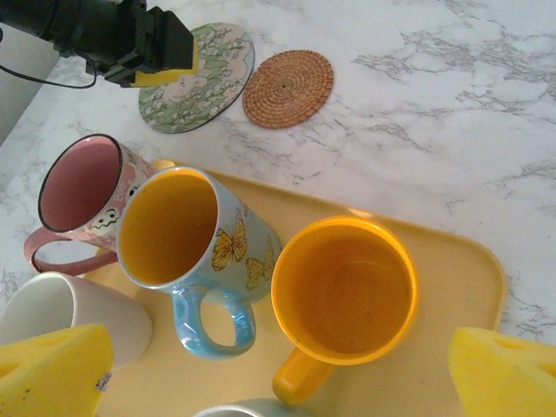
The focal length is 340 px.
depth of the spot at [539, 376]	6.5 centimeters.
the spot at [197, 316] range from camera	21.0 centimeters.
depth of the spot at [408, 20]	36.2 centimeters.
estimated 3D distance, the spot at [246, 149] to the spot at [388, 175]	15.6 centimeters.
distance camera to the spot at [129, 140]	45.7 centimeters.
